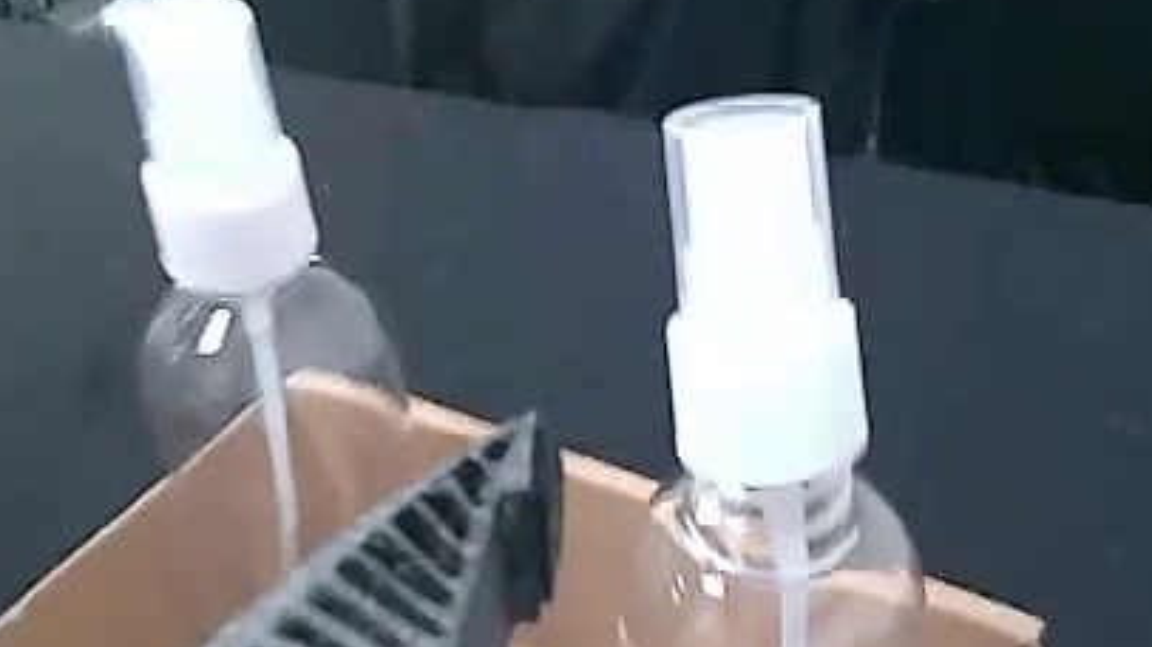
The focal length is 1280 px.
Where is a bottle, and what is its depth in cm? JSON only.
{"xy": [773, 600], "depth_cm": 16.7}
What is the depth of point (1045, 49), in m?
1.537
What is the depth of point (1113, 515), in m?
0.307
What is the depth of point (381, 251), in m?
0.437
